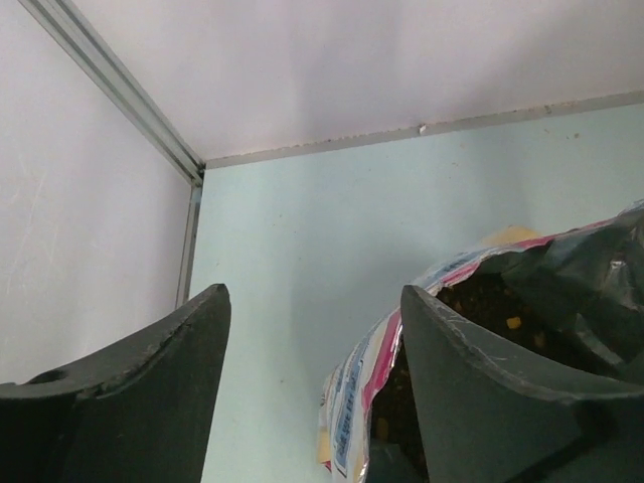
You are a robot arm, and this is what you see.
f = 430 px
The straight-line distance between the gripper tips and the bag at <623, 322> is 26 cm.
